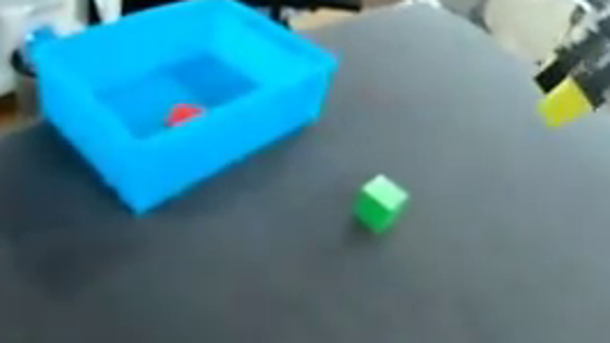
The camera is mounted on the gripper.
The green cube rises 2.7 centimeters from the table.
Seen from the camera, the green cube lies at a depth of 37.5 centimeters.
